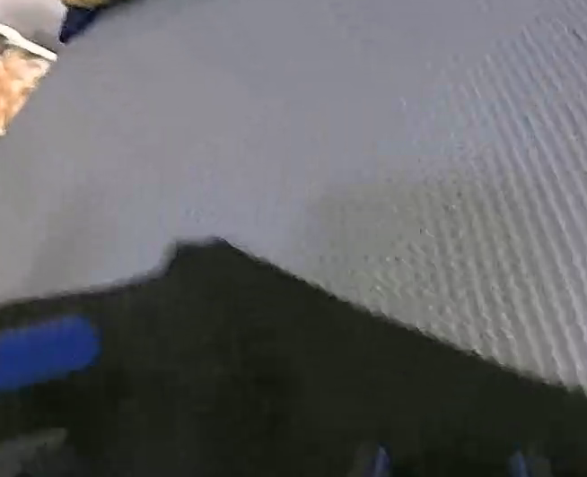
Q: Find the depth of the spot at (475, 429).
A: The camera is 137 millimeters from the spot at (475, 429).
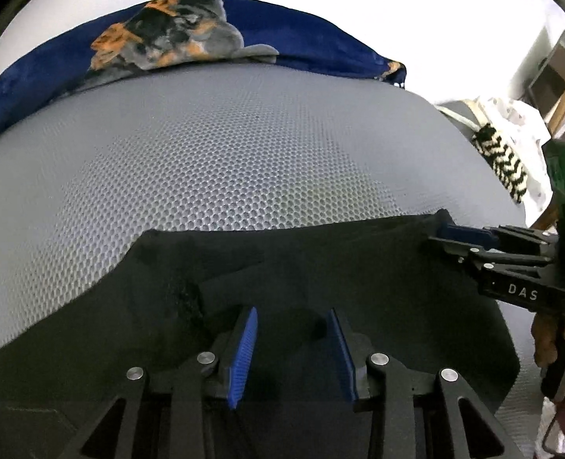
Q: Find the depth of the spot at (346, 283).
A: The camera is 146 millimeters from the spot at (346, 283).
